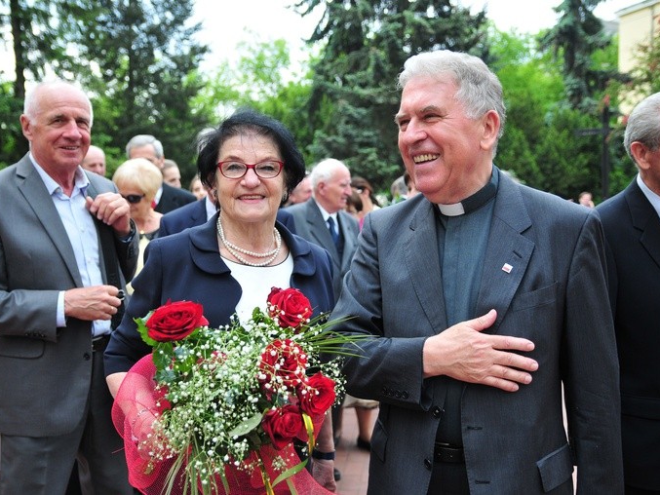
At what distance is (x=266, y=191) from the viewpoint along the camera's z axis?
307 centimetres

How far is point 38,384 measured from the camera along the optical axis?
371cm

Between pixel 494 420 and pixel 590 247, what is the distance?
686 mm

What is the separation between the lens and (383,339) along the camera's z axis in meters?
2.59

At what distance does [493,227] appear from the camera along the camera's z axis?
8.70 ft

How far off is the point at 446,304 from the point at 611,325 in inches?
22.8

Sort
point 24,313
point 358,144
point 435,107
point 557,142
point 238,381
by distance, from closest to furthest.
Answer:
point 238,381 < point 435,107 < point 24,313 < point 358,144 < point 557,142

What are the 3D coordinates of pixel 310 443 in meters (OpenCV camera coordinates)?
(-0.06, 0.65, 2.43)

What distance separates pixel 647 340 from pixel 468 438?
1312mm

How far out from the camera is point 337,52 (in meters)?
26.8

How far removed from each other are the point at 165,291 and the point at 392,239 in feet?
3.09

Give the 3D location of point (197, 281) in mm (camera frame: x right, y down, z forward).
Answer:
(-539, 137, 2991)

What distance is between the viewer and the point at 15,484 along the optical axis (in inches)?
144

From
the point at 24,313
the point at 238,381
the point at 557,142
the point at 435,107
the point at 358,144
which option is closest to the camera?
the point at 238,381

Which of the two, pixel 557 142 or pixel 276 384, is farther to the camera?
pixel 557 142

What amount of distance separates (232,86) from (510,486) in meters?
51.4

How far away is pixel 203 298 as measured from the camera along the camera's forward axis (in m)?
2.94

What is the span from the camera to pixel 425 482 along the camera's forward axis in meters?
2.49

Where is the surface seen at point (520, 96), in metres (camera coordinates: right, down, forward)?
(9.12, -7.22, 35.51)

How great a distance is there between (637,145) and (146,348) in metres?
2.50

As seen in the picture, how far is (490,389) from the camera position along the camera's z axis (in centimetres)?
248

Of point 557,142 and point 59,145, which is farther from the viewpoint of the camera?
point 557,142

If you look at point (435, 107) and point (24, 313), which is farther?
point (24, 313)
